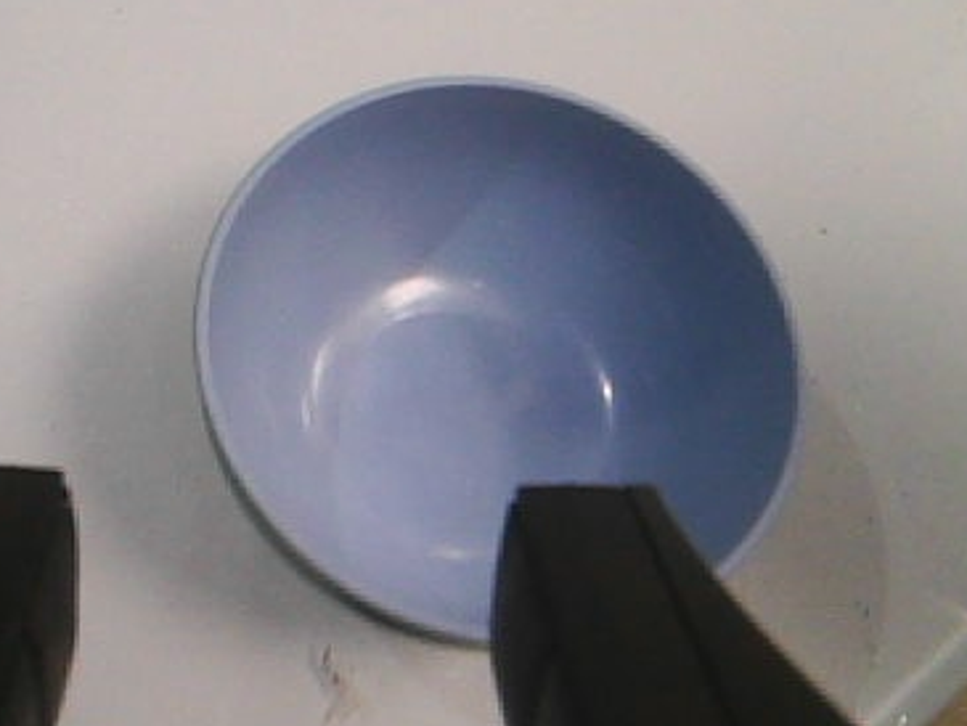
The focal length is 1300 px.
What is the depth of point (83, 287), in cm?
36.2
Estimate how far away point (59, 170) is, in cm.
37.4
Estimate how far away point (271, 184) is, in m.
0.297
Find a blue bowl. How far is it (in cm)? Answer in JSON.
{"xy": [475, 292], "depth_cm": 34.2}
